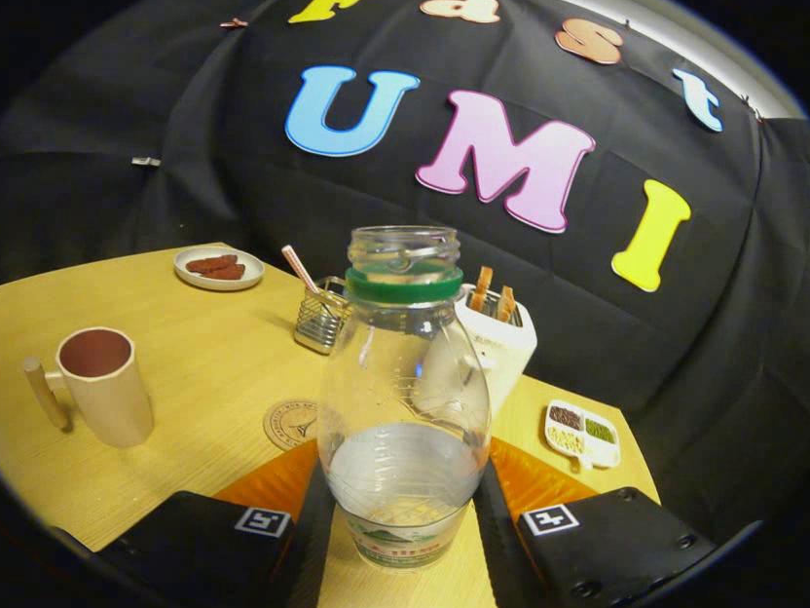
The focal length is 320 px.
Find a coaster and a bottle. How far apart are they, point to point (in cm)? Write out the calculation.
Coaster: pixel (291, 423), depth: about 32.0 cm
Bottle: pixel (403, 401), depth: about 8.8 cm
Difference in the image plane: about 17.4 cm
Depth difference = 32.0 - 8.8 = 23.2 cm
Distance = sqrt(difference in the image plane^2 + depth difference^2) = sqrt(17.4^2 + 23.2^2) = 29.0 cm
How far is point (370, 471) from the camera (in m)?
0.089
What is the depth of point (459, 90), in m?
0.555
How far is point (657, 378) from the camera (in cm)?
64.5
